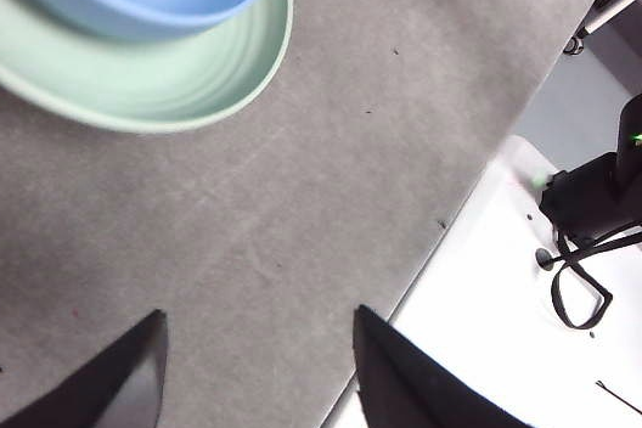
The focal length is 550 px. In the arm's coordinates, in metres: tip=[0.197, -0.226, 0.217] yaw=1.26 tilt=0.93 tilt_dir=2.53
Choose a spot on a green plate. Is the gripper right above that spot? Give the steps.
Green plate: at (170, 86)
Going straight down, the gripper lands at: (122, 425)
Gap right in the picture ~ 0.002 m
Gap up in the picture ~ 0.198 m
Picture right, in the arm's axes = (cos(yaw), sin(yaw)) = (cos(1.26), sin(1.26)) = (0.306, 0.952)
Picture up, in the arm's axes = (-sin(yaw), cos(yaw)) = (-0.952, 0.306)
Move = gap right * picture right + gap up * picture up = 0.002 * (0.306, 0.952) + 0.198 * (-0.952, 0.306) = (-0.188, 0.062) m
Goal = tip + move = (0.197, -0.226) + (-0.188, 0.062) = (0.009, -0.164) m
Distance to move = sqrt((-0.188)**2 + 0.062**2) = 0.198 m
Lined up (within 0.02 m)? 0.198 >= 0.02, so no
